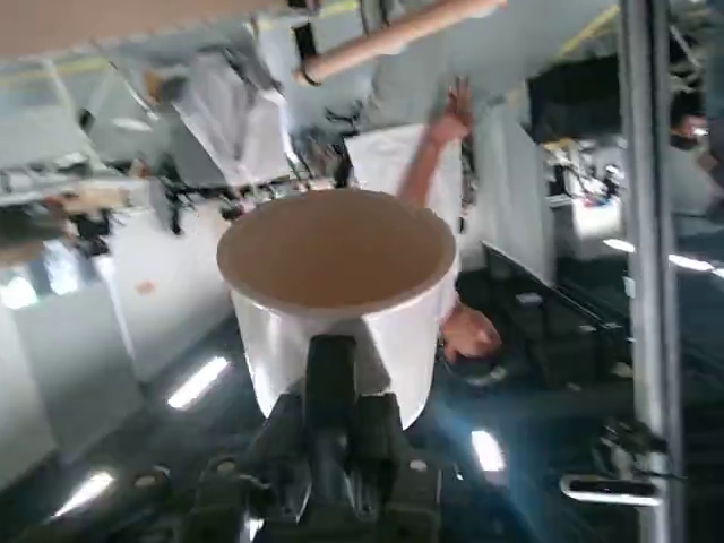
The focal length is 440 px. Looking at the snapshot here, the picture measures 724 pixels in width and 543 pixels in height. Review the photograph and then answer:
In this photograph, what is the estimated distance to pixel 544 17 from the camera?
3.058 meters

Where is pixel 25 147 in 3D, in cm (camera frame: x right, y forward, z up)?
(-174.3, 222.3, 66.0)

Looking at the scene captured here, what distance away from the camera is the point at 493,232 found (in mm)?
6777

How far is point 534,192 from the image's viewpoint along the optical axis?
5878mm

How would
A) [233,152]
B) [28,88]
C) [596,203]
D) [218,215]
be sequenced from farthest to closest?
1. [218,215]
2. [596,203]
3. [28,88]
4. [233,152]

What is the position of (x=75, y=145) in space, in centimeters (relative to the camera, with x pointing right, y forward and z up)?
(-149.9, 223.9, 67.6)

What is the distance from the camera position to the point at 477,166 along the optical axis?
648.3 cm

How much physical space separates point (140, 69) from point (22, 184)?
144.0 centimetres

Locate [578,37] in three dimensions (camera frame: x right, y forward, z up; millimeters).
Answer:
(1754, 3569, 1964)

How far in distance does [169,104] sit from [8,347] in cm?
396.0

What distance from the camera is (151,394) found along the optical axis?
588.8 cm

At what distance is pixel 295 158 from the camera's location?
5.648m

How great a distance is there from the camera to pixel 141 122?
161.1cm

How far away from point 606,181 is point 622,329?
6.083ft

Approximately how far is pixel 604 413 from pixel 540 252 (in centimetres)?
270.8

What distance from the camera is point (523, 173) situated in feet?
19.200

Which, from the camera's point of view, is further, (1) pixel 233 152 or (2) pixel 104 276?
(2) pixel 104 276

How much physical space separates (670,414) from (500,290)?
6.360 metres

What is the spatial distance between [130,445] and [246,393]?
135.1 cm

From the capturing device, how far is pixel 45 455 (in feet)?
14.993

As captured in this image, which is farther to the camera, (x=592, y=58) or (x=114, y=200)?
(x=592, y=58)

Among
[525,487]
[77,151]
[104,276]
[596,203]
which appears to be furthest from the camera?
[596,203]

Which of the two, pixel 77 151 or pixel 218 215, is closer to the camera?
pixel 77 151
